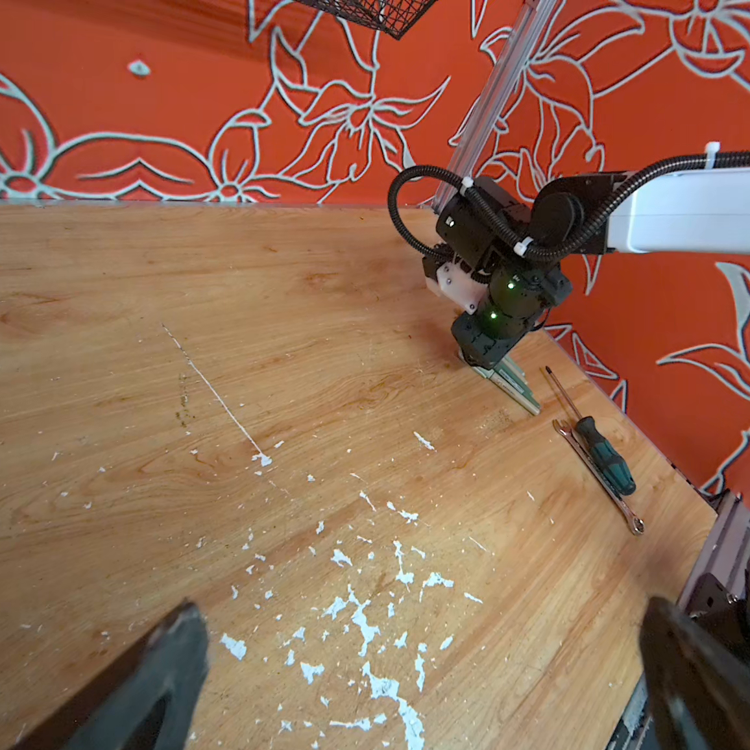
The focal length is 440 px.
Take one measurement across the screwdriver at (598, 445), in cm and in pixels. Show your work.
Actual size ≈ 20.3 cm
Edge pixels: (553, 373), (629, 494)
Apparent size = sqrt((629 - 553)^2 + (494 - 373)^2) = 143 px
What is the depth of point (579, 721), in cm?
36.9
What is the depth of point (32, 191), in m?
0.492
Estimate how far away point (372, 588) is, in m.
0.366
